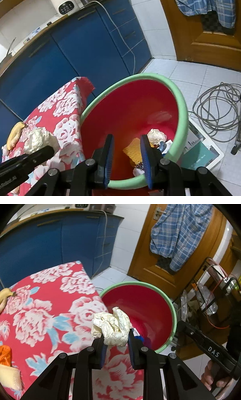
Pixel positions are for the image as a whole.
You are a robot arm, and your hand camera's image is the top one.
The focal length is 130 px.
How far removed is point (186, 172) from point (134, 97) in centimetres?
27.6

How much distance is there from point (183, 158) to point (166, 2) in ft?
3.36

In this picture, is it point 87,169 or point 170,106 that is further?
point 170,106

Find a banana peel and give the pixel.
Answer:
(15, 135)

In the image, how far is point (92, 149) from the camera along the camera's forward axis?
0.30 metres

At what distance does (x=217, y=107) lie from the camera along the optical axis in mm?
638

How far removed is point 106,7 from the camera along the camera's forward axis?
2.574 ft

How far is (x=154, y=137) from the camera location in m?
0.39

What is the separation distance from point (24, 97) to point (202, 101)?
111.9cm

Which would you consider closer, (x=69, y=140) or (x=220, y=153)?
(x=69, y=140)

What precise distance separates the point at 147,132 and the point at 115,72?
26.95 inches

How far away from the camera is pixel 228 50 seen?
2.178 ft

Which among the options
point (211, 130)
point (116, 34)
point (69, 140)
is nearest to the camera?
point (69, 140)

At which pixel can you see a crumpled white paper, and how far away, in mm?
[156,135], 390 mm

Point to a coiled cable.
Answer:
(216, 109)

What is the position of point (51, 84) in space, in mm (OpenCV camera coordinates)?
(-419, -87, 679)

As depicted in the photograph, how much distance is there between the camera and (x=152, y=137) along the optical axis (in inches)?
15.46

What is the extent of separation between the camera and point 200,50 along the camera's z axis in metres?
0.86

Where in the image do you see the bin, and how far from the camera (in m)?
(181,111), 0.171 m

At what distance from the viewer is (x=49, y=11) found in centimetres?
88.4

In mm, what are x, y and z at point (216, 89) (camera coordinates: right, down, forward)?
(698, -73, 721)
